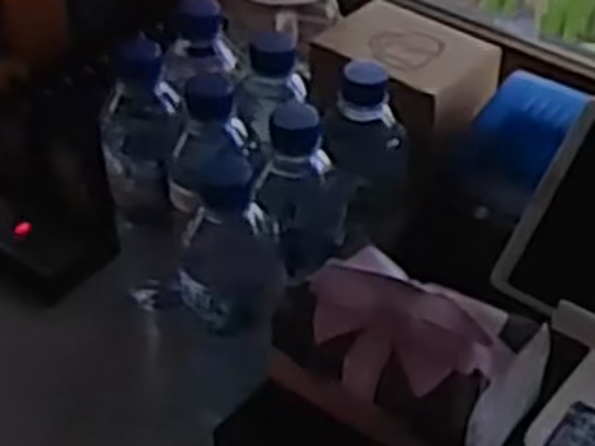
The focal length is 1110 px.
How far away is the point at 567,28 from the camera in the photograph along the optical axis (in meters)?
2.70

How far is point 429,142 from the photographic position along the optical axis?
752 millimetres

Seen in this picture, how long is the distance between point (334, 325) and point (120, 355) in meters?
0.28

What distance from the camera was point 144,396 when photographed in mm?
859

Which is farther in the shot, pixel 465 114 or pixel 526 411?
pixel 465 114

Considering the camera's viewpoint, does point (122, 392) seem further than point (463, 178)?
Yes

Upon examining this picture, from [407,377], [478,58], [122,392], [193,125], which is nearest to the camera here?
[407,377]

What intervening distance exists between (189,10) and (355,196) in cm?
17.0

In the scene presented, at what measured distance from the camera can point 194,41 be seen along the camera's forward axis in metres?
0.78

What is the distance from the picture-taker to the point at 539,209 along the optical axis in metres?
0.62

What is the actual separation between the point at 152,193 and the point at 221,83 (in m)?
0.11

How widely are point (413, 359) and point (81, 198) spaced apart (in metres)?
0.37

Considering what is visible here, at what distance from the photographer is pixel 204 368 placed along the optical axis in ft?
2.71

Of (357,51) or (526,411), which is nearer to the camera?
(526,411)

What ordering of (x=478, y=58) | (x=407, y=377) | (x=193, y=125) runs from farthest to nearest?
(x=478, y=58) → (x=193, y=125) → (x=407, y=377)

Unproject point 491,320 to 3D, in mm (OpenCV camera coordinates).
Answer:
(110, 55, 629)

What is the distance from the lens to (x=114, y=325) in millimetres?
882

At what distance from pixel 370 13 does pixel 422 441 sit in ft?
1.19

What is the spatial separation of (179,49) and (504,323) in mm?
303

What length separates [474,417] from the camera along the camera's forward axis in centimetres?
60.7

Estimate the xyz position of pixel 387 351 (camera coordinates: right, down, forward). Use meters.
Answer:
(0.051, 0.072, 0.628)

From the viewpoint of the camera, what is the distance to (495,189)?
2.380 feet

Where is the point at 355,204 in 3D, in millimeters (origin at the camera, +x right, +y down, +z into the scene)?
(39, -13, 740)
